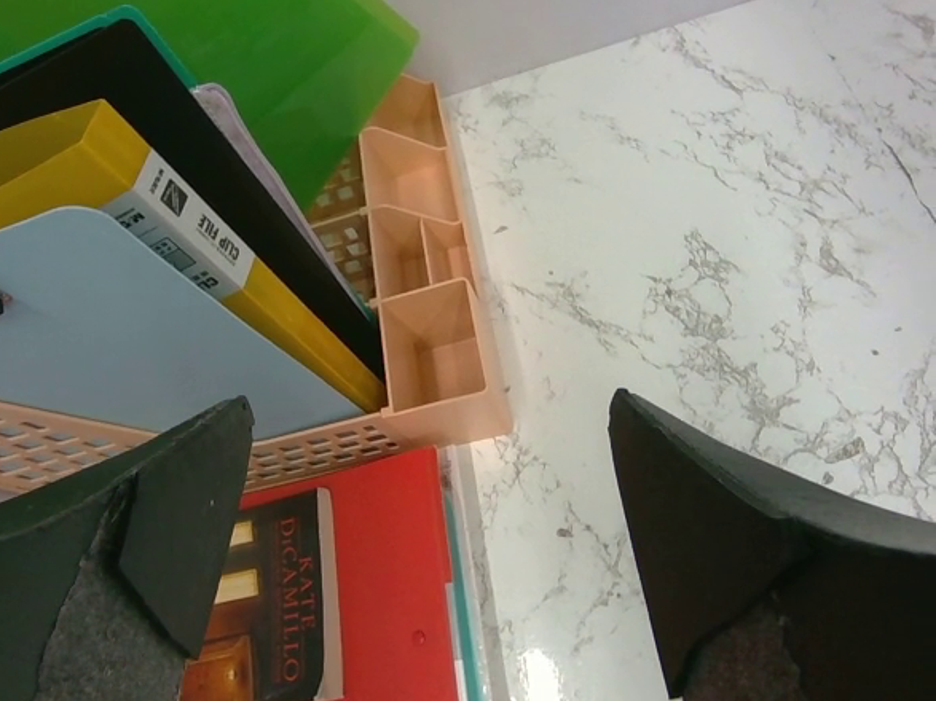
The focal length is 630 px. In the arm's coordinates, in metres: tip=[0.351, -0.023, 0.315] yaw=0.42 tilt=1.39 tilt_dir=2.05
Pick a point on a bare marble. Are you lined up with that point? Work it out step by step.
Bare marble: pixel (703, 195)
Spot straight below the gripper: (569, 575)
Offset right in the image ≈ 0.135 m
Offset up in the image ≈ 0.273 m
Image right, in the arm's axes = (cos(yaw), sin(yaw)) = (cos(0.42), sin(0.42)) = (0.913, 0.408)
Image up, in the arm's axes = (-sin(yaw), cos(yaw)) = (-0.408, 0.913)
Move = offset right × image right + offset up × image up = 0.135 × (0.913, 0.408) + 0.273 × (-0.408, 0.913) = (0.012, 0.304) m
Goal = tip + move = (0.351, -0.023) + (0.012, 0.304) = (0.363, 0.281) m
Distance to move = √(0.012² + 0.304²) = 0.304 m
Lined up (within 0.02 m)? 0.304 ≥ 0.02, so no
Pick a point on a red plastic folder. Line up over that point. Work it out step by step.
Red plastic folder: pixel (388, 502)
Spot straight below the gripper: (569, 575)
Offset right in the image ≈ -0.108 m
Offset up in the image ≈ 0.044 m
Image right, in the arm's axes = (cos(yaw), sin(yaw)) = (cos(0.42), sin(0.42)) = (0.913, 0.408)
Image up, in the arm's axes = (-sin(yaw), cos(yaw)) = (-0.408, 0.913)
Move = offset right × image right + offset up × image up = -0.108 × (0.913, 0.408) + 0.044 × (-0.408, 0.913) = (-0.117, -0.004) m
Goal = tip + move = (0.351, -0.023) + (-0.117, -0.004) = (0.234, -0.027) m
Distance to move = √((-0.117)² + (-0.004)²) = 0.117 m
Already lined up (within 0.02 m)? 0.117 ≥ 0.02, so no
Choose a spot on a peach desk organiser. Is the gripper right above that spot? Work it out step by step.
Peach desk organiser: pixel (388, 215)
Spot straight below the gripper: (569, 575)
Offset right in the image ≈ -0.099 m
Offset up in the image ≈ 0.248 m
Image right, in the arm's axes = (cos(yaw), sin(yaw)) = (cos(0.42), sin(0.42)) = (0.913, 0.408)
Image up, in the arm's axes = (-sin(yaw), cos(yaw)) = (-0.408, 0.913)
Move = offset right × image right + offset up × image up = -0.099 × (0.913, 0.408) + 0.248 × (-0.408, 0.913) = (-0.192, 0.186) m
Goal = tip + move = (0.351, -0.023) + (-0.192, 0.186) = (0.159, 0.163) m
Distance to move = √((-0.192)² + 0.186²) = 0.267 m
Lined up (within 0.02 m)? 0.267 ≥ 0.02, so no
